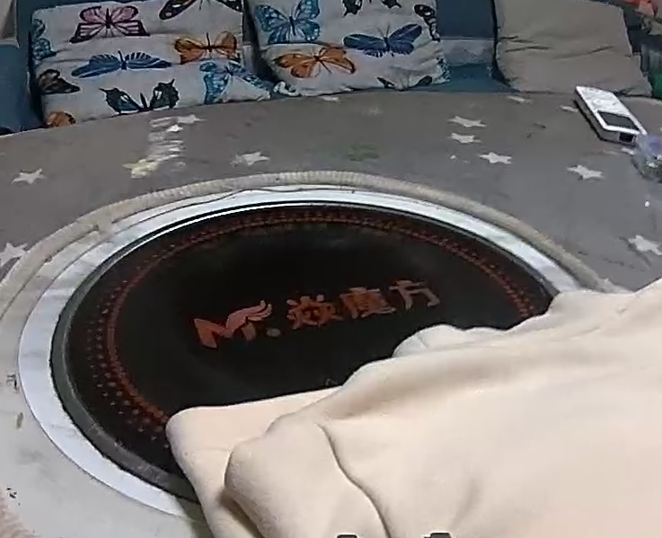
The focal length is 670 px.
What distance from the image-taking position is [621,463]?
0.609ft

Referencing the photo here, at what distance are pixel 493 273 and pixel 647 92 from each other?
7.606 ft

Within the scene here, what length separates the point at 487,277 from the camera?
13.35 inches

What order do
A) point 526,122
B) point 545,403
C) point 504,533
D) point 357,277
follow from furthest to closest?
point 526,122 > point 357,277 > point 545,403 > point 504,533

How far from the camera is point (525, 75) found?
222.6 centimetres

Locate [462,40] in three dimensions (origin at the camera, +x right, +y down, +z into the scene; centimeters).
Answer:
(44.8, -83.2, 226.5)

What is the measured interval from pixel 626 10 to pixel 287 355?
2.757 meters

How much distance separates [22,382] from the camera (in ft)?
0.818

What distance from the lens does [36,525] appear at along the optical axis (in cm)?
18.5

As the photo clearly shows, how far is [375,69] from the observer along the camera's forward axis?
6.626ft

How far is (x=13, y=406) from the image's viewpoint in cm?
23.5

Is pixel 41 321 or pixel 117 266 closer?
pixel 41 321

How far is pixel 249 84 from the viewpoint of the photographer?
5.876ft

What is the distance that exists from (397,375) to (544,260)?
0.179m

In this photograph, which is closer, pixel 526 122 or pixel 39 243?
pixel 39 243

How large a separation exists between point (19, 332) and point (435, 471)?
200 mm

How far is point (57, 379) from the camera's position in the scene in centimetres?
25.3

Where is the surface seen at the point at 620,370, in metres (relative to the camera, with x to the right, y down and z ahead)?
(0.109, 0.036, 0.232)

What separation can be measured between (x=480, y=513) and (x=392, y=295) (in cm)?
16.0

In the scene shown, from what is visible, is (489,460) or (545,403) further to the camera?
(545,403)

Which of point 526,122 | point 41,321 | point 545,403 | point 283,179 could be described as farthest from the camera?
point 526,122

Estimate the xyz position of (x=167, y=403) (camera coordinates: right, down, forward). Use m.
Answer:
(-0.063, 0.049, 0.244)

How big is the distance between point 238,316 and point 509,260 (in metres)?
0.153
